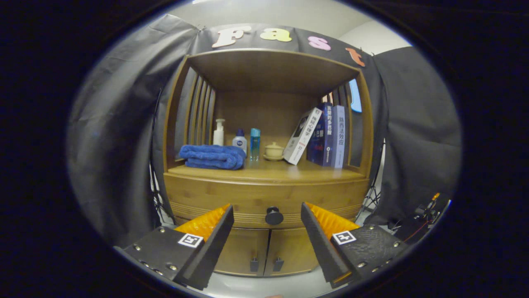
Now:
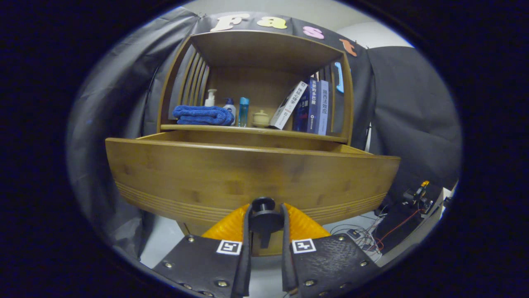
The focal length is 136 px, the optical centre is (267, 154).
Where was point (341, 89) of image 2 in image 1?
[357, 109]
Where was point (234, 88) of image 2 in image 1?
[244, 114]
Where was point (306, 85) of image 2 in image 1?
[321, 112]
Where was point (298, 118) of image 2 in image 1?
[312, 148]
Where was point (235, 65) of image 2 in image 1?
[242, 89]
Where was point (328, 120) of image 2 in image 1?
[345, 152]
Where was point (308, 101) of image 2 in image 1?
[324, 131]
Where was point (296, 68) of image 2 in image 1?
[308, 89]
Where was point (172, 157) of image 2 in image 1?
hidden
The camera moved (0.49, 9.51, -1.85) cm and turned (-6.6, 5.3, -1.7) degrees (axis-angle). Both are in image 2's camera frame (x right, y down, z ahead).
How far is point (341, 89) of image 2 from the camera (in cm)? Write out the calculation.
Match in image 1: (357, 109)
Lens distortion: too large to triangulate
Depth ≈ 72.1 cm
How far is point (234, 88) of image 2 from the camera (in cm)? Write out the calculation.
Match in image 1: (244, 114)
Lens distortion: too large to triangulate
Depth ≈ 59.1 cm
